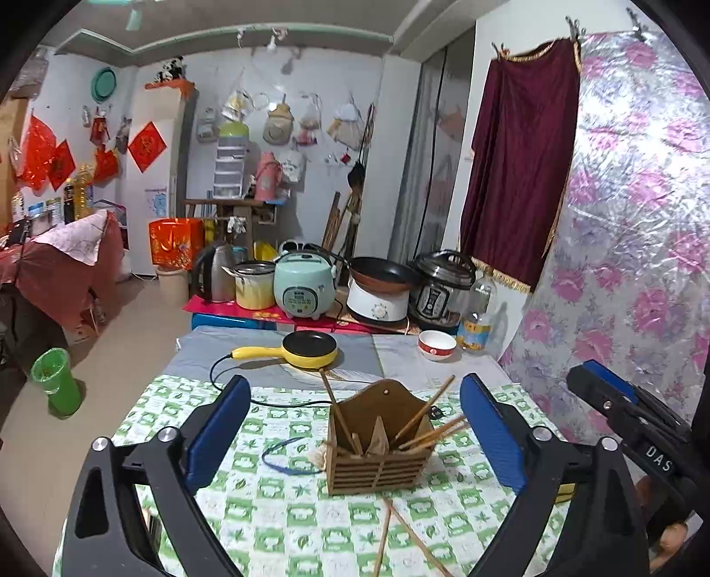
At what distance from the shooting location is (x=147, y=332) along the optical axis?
1345mm

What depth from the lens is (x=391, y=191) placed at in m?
2.133

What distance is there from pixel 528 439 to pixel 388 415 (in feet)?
1.068

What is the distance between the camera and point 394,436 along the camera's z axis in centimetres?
38.5

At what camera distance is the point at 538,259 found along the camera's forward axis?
0.657m

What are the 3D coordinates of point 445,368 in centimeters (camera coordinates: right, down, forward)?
(26.5, 19.4, 76.2)

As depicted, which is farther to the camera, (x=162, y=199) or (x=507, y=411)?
(x=162, y=199)

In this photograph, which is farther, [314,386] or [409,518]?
[314,386]

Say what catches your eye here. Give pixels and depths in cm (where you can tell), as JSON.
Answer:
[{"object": "green-checked tablecloth", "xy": [266, 511], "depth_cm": 29.9}, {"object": "bottle", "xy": [477, 315], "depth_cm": 82.8}, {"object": "green bin", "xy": [56, 382]}, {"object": "red-and-white bowl", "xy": [437, 345], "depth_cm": 78.2}, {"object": "yellow electric pan", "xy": [311, 349], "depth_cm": 70.8}, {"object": "floral-covered wall", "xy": [621, 266]}]

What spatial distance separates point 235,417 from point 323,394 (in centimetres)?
52.2

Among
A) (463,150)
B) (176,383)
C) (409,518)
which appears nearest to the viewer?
(409,518)

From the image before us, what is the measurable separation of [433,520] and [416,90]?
256.5cm

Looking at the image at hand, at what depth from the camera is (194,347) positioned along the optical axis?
692 mm

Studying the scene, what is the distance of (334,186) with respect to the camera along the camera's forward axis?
2.224 meters

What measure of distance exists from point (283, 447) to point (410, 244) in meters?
2.220

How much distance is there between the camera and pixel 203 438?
0.224ft

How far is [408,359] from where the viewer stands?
0.798 metres

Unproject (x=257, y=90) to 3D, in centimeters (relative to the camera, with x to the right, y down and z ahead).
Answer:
(-85.1, -182.0, 170.7)
